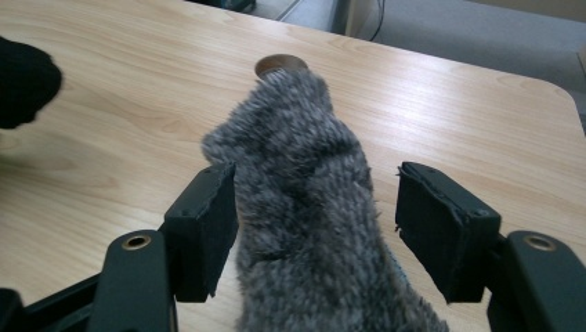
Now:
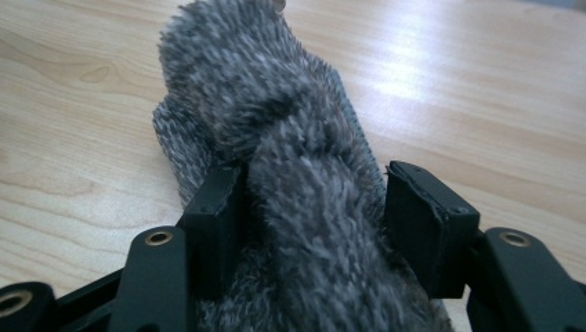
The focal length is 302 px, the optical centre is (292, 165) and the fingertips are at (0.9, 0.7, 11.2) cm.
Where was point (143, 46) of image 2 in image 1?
[203, 104]
